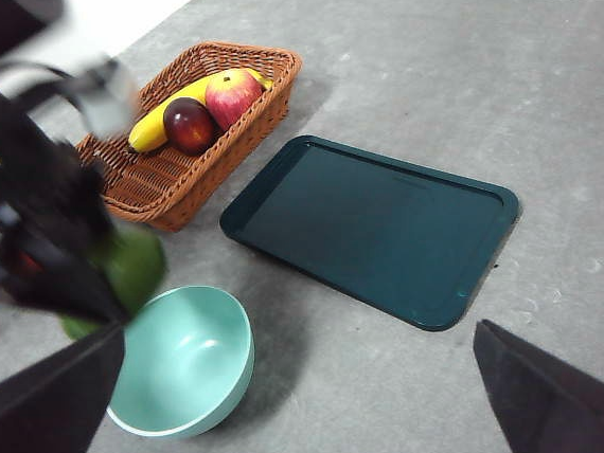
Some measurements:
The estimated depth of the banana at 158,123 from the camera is 57.9 centimetres.
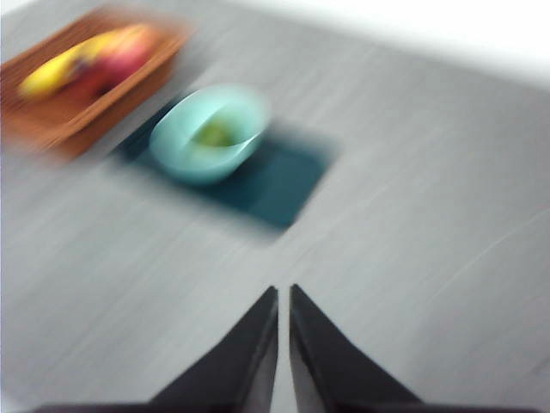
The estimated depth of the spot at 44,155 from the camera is 51.9 centimetres.
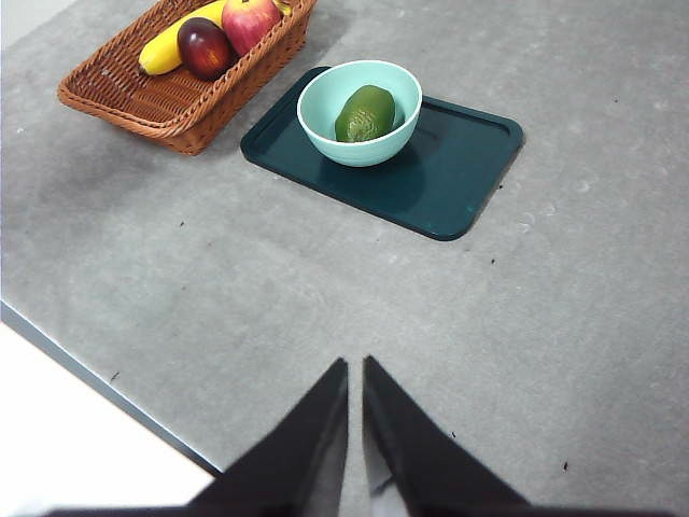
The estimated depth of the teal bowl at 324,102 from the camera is 48.4 centimetres.
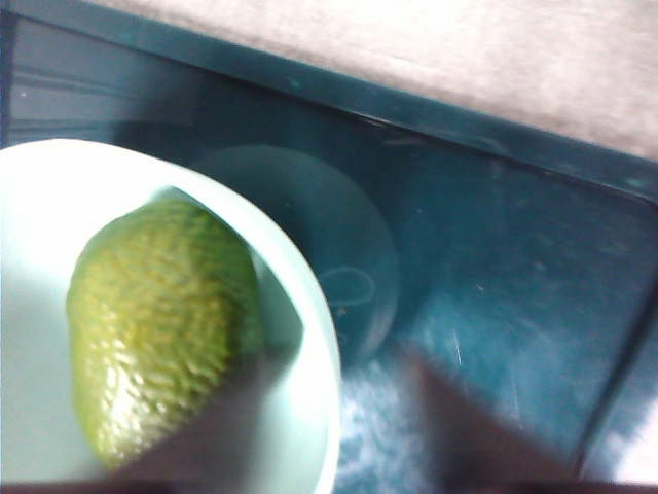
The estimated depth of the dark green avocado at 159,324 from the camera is 11.0 centimetres.
